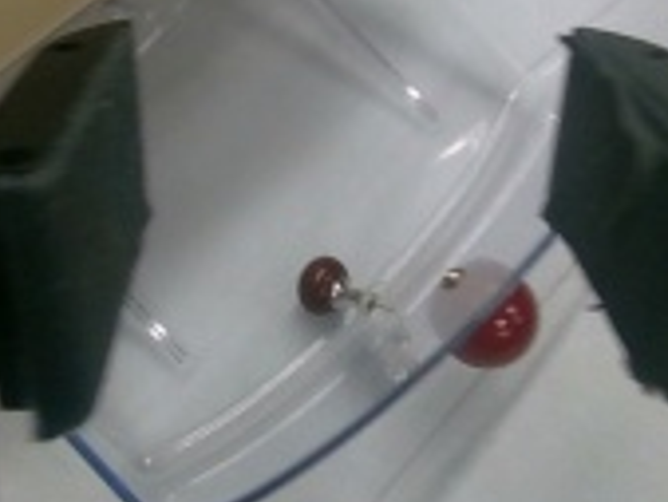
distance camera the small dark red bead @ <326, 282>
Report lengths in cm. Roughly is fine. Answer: About 17 centimetres
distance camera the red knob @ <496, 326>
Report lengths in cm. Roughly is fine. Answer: About 14 centimetres
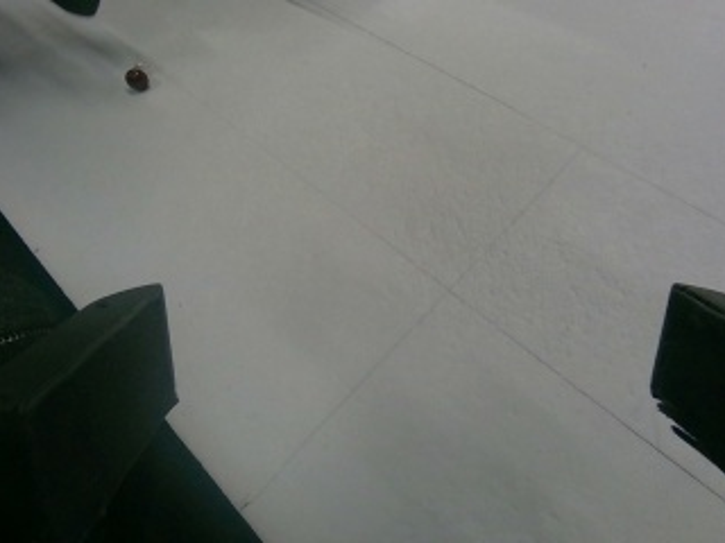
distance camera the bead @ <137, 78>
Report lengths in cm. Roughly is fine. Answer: About 26 centimetres
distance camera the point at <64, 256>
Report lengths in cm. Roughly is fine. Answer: About 22 centimetres
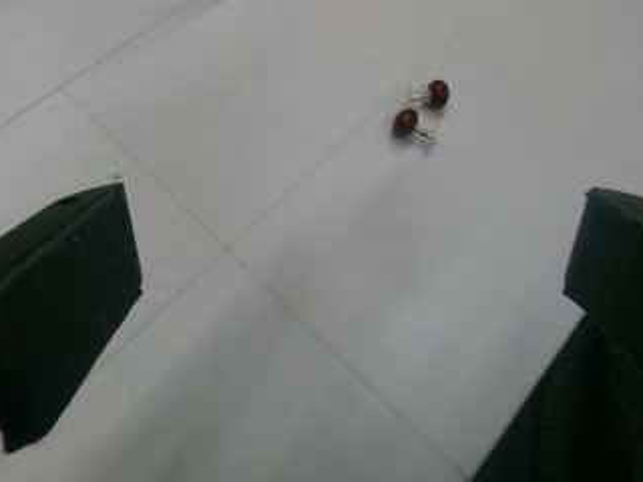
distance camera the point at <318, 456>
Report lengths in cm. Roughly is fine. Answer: About 13 centimetres
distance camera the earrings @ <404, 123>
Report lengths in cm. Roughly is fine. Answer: About 17 centimetres
